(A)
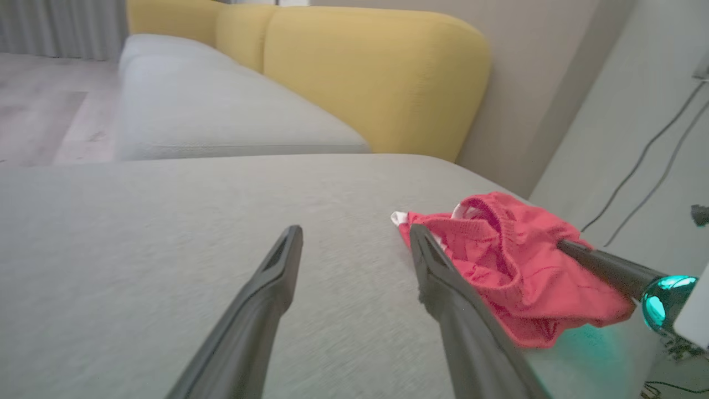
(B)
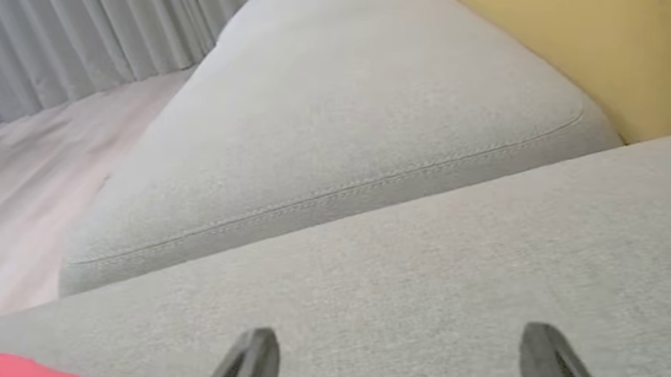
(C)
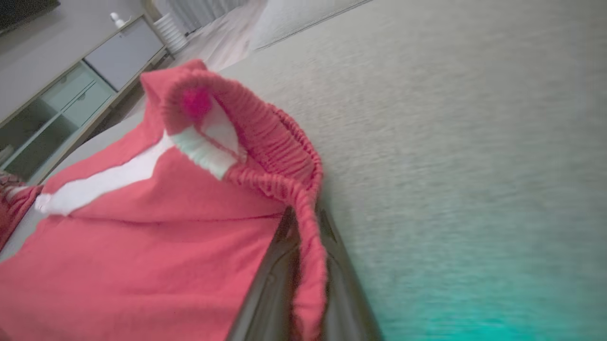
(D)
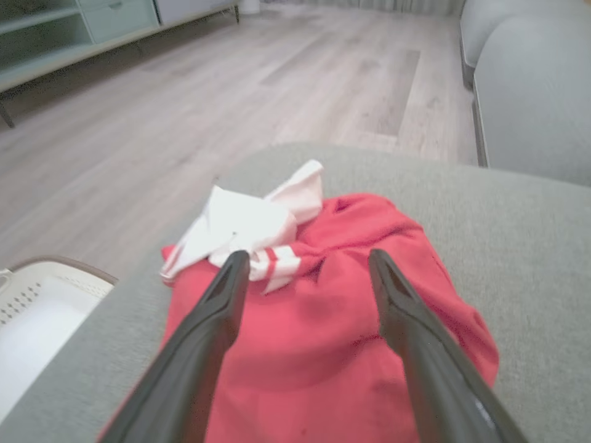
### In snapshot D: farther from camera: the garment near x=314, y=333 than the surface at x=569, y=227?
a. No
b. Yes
a.

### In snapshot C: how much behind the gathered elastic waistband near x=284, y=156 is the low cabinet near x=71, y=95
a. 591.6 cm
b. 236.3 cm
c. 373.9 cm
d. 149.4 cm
d.

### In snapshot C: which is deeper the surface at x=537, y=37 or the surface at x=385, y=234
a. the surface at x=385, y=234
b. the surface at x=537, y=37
b.

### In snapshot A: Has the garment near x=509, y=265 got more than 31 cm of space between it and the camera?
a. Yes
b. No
b.

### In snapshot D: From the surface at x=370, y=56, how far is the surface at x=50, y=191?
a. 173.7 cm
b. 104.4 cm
a.

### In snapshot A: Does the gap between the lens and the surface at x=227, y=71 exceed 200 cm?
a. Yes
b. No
b.

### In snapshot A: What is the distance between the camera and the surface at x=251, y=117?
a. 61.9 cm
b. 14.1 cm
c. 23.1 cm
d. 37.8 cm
a.

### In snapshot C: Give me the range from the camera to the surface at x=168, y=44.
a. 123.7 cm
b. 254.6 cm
b.

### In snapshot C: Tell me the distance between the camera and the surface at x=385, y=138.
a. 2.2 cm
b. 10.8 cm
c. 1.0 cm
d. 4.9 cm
b.

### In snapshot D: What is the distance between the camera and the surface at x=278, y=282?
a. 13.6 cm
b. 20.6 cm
a.

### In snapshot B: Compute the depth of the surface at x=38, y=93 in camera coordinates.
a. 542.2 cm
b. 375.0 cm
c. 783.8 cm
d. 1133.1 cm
b.

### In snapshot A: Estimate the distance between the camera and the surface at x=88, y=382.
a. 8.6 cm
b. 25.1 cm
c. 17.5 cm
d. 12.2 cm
d.

